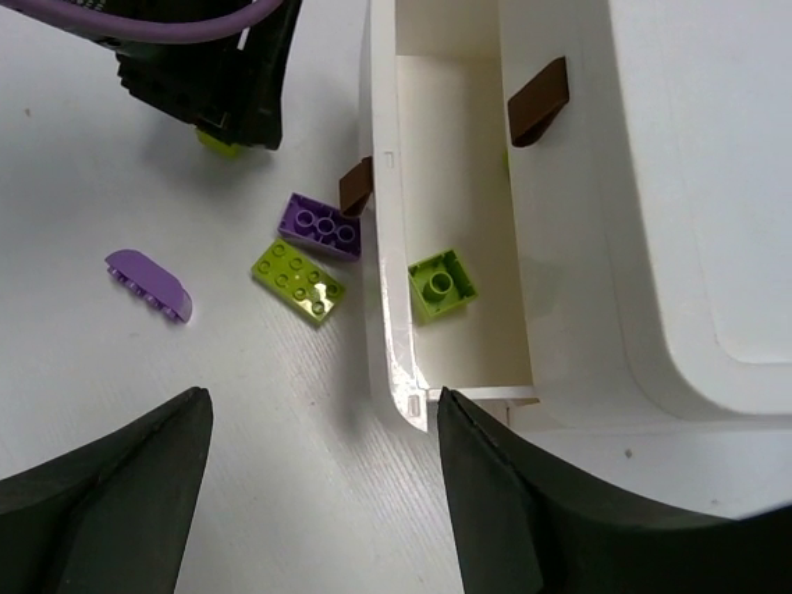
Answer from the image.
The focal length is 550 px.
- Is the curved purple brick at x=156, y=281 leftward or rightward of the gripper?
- left
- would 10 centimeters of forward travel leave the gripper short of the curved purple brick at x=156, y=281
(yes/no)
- yes
